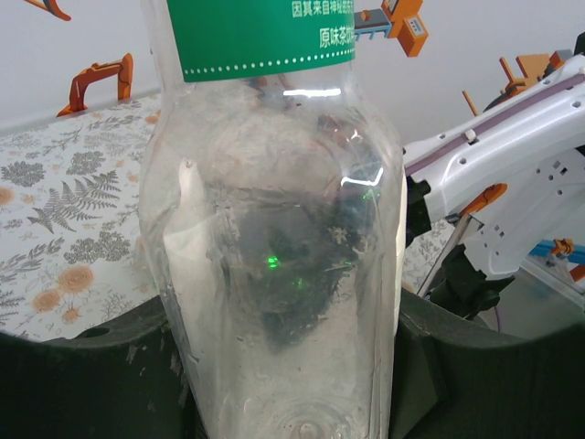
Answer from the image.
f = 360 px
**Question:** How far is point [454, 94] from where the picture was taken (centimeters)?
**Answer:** about 72.6 cm

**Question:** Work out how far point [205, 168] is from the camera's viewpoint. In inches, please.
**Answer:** about 2.7 in

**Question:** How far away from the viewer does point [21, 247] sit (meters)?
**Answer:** about 0.487 m

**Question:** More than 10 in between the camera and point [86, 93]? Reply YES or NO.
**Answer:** YES

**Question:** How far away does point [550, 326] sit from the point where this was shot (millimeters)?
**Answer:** about 660 mm

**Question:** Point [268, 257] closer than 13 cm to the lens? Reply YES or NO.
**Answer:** YES

